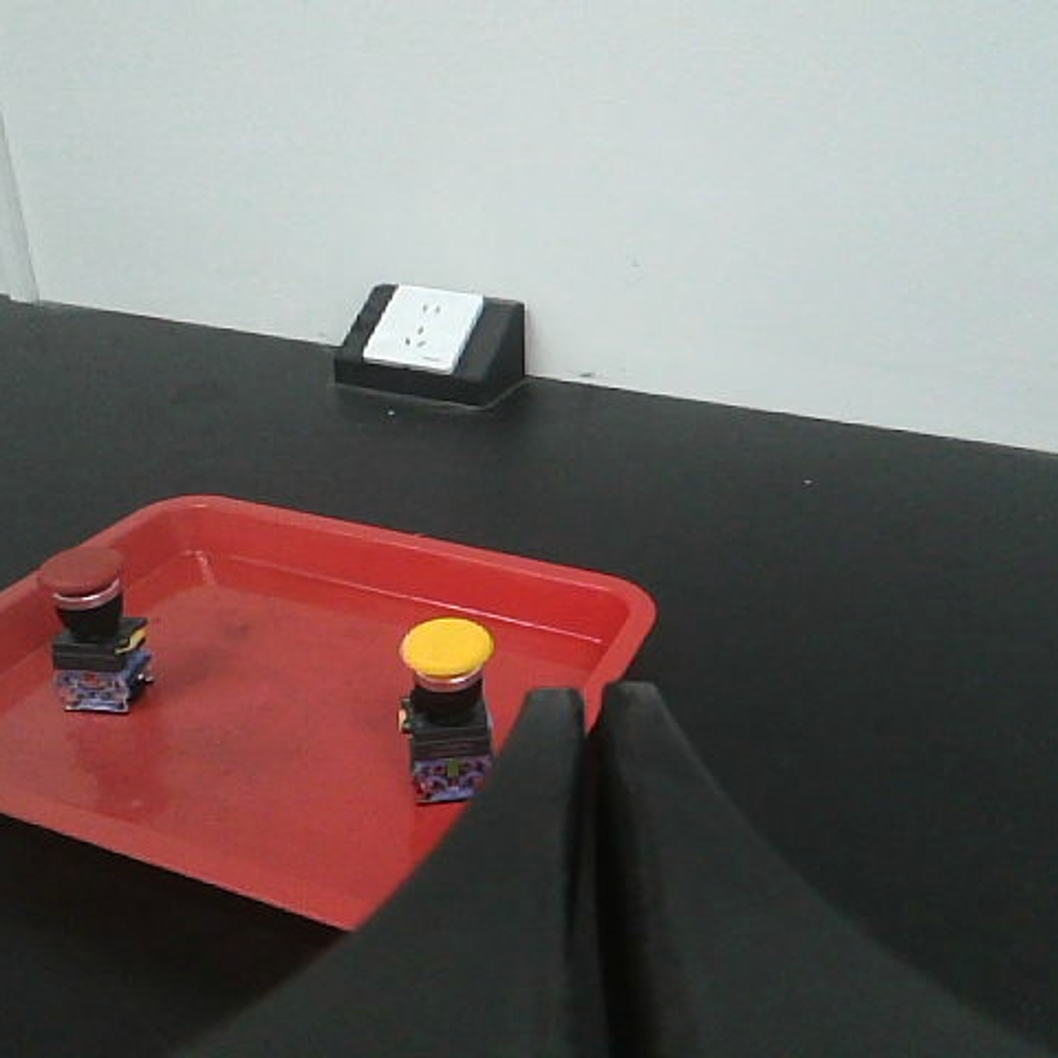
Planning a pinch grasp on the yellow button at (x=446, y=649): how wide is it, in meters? Best guess: 0.04 meters.
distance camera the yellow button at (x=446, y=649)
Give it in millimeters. Roughly 460 millimeters from the viewpoint.
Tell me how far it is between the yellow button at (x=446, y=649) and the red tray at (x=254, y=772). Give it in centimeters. 12 centimeters or so.
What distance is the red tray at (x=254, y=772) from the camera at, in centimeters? 50 centimeters, roughly.
